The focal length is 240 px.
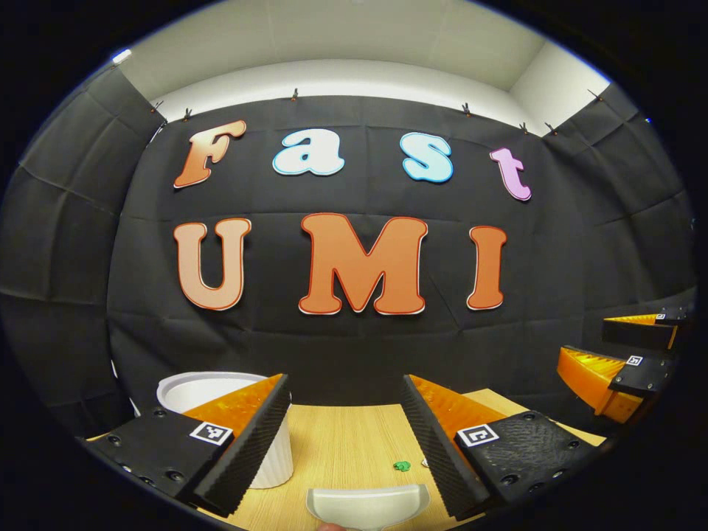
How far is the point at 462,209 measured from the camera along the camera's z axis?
28.24 inches

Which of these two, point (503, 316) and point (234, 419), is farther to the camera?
point (503, 316)

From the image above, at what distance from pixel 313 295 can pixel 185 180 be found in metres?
0.71

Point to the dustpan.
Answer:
(366, 503)

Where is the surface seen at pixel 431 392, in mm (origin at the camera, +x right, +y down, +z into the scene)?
(42, 77, 103)

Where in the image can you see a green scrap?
(402, 465)

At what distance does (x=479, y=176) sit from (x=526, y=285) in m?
0.51

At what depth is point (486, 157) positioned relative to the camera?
787mm

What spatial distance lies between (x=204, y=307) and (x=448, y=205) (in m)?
0.87

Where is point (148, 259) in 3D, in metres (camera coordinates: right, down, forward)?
(-0.730, -0.028, 0.593)

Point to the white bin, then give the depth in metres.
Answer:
(187,390), 0.342 metres

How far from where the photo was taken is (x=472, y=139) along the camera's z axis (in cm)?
80.1

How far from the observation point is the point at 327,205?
2.206 ft

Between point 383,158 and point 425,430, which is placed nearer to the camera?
point 425,430

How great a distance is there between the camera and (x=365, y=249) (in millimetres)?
663

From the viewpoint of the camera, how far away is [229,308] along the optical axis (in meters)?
0.61

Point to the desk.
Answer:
[346, 450]

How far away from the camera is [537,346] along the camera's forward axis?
0.69 metres

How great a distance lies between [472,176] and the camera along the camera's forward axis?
751mm

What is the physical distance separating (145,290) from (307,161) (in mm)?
777
